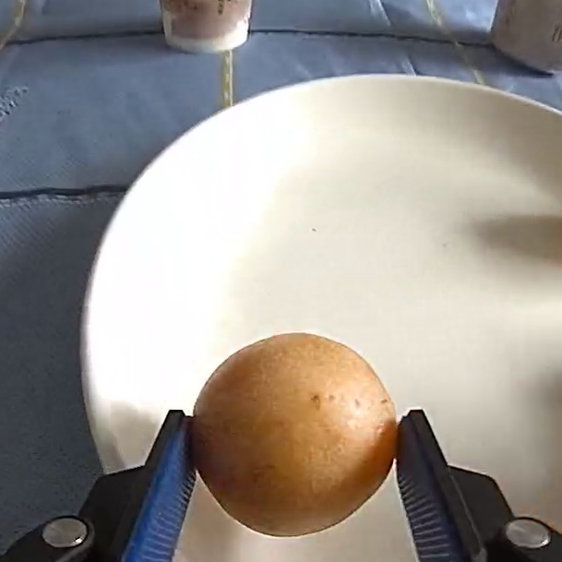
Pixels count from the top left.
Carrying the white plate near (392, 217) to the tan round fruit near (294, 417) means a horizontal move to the left in the frame.
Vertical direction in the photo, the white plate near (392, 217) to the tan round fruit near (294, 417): down.
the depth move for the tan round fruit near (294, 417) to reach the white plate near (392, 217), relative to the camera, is farther
